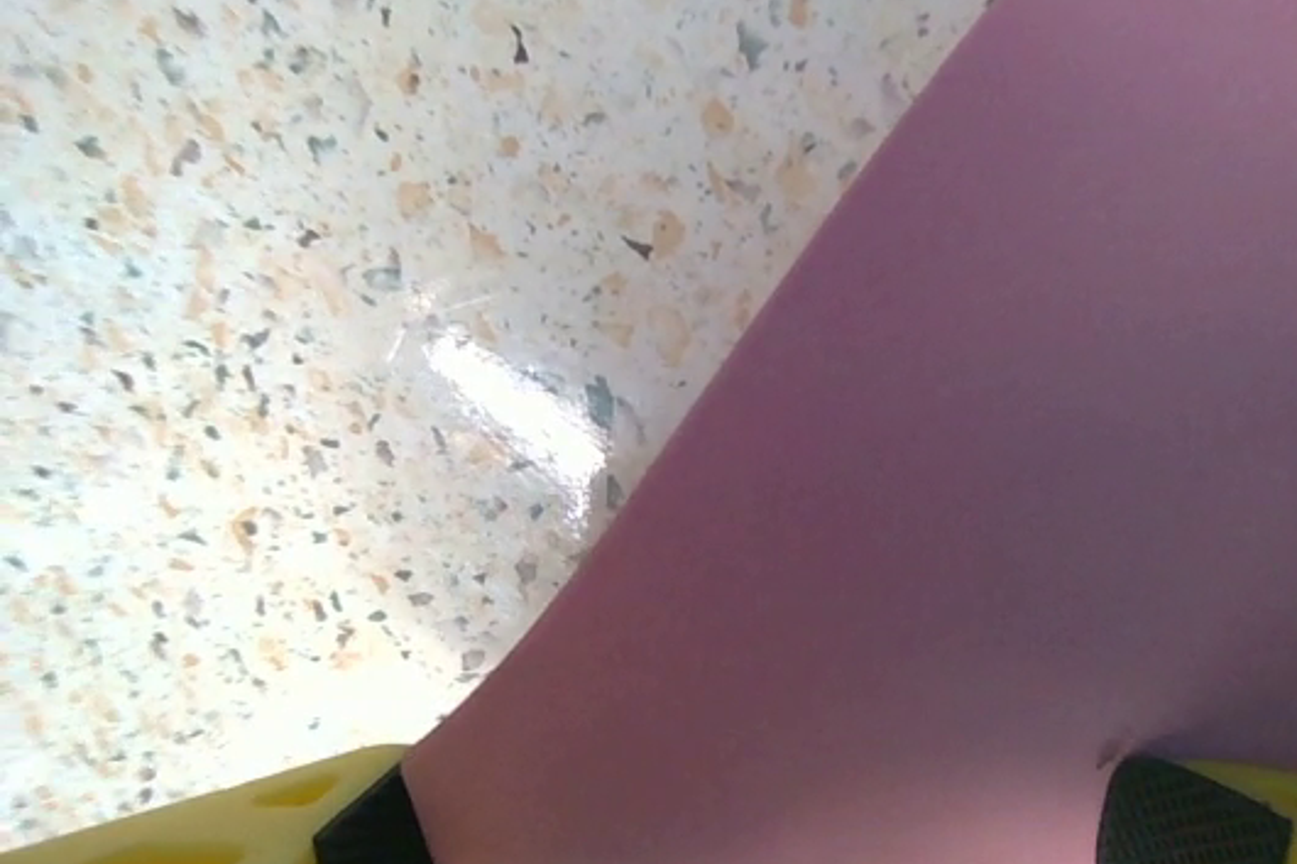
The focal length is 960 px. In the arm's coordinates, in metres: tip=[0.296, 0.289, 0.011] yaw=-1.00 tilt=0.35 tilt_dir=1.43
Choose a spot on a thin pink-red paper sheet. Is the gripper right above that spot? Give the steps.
Thin pink-red paper sheet: at (1139, 427)
Where the gripper would land: (804, 782)
Offset right in the image ≈ 0.029 m
Offset up in the image ≈ 0.037 m
Image right, in the arm's axes = (cos(yaw), sin(yaw)) = (cos(-1.00), sin(-1.00)) = (0.540, -0.841)
Image up, in the arm's axes = (-sin(yaw), cos(yaw)) = (0.841, 0.540)
Move = offset right * image right + offset up * image up = 0.029 * (0.540, -0.841) + 0.037 * (0.841, 0.540) = (0.047, -0.004) m
New position = tip + move = (0.296, 0.289) + (0.047, -0.004) = (0.343, 0.285) m
Distance to move = sqrt(0.047^2 + (-0.004)^2) = 0.047 m
Lined up (within 0.02 m)? 0.047 >= 0.02, so no
